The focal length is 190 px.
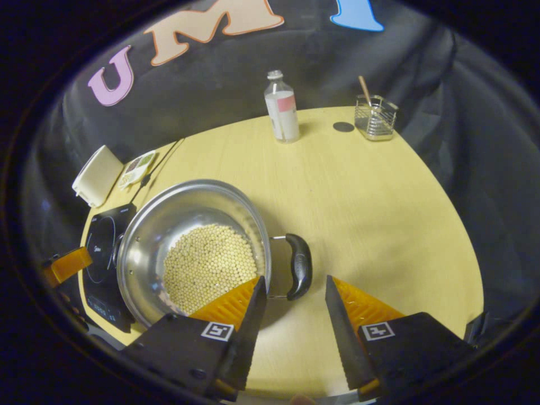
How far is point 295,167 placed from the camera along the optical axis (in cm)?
35.0

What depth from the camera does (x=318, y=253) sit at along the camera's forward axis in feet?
0.778

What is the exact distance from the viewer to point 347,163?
32.9 centimetres

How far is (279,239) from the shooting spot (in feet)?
0.867

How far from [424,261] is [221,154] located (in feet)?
1.631

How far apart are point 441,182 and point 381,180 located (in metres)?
0.668

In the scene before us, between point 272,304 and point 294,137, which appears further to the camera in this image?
point 294,137

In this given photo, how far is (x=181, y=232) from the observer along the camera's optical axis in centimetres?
29.2

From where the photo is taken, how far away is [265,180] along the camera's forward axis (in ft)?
1.141

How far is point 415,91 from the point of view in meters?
0.356

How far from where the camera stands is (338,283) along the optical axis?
12.0 centimetres

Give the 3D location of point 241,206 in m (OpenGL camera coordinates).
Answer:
(-0.036, -0.006, -0.227)

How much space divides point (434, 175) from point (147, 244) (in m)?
1.059

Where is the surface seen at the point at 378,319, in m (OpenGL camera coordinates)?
(0.056, -0.074, -0.066)

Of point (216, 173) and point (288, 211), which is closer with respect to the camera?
point (288, 211)

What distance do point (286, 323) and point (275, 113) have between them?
1.369 feet

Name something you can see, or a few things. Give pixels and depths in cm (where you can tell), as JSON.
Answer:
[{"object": "wire holder", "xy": [375, 116]}, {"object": "bottle", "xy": [281, 107], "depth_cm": 32.4}]

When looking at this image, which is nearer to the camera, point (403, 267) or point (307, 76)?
point (403, 267)
